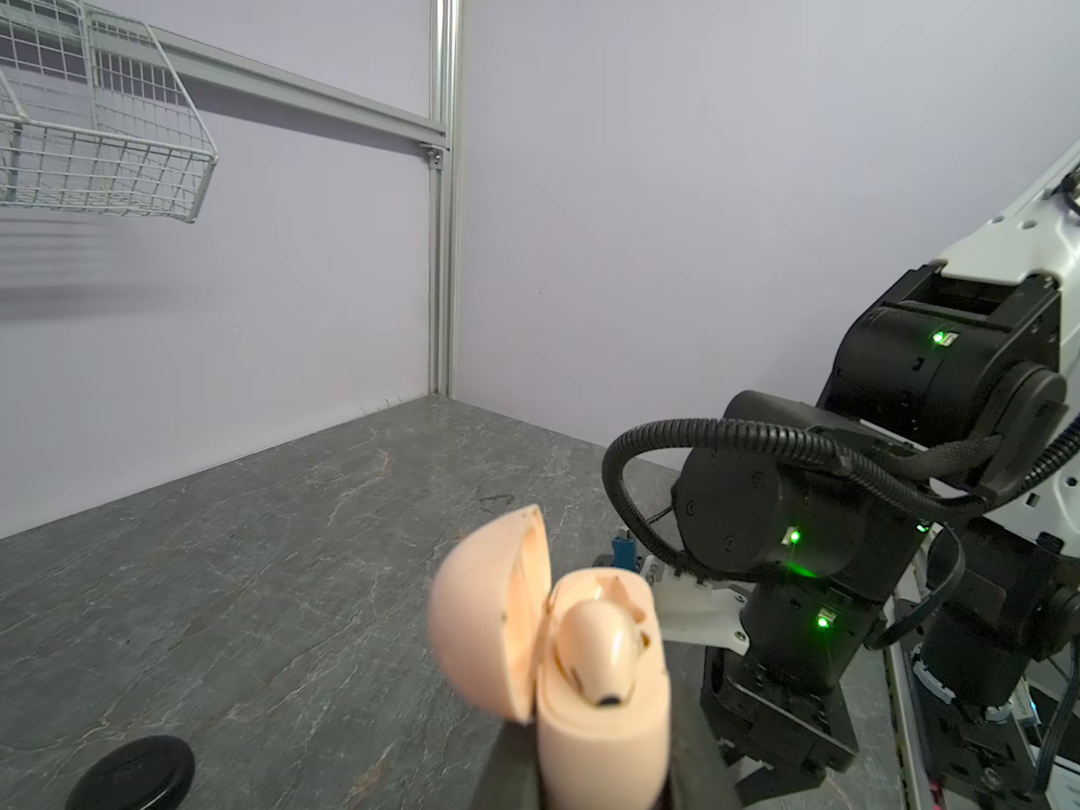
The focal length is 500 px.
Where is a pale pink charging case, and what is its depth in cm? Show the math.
Location: (497, 614)
Edge pixels: (508, 718), (654, 611)
Size in pixels = √((654 - 508)² + (718 - 611)²) = 181 px
Actual size ≈ 2.7 cm
Distance from the camera = focal length · actual size / size in pixels = 500 · 2.7 / 181 = 7.5 cm
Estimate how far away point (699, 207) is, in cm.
68.2
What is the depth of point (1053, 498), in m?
0.32
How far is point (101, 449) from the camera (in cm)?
48.8
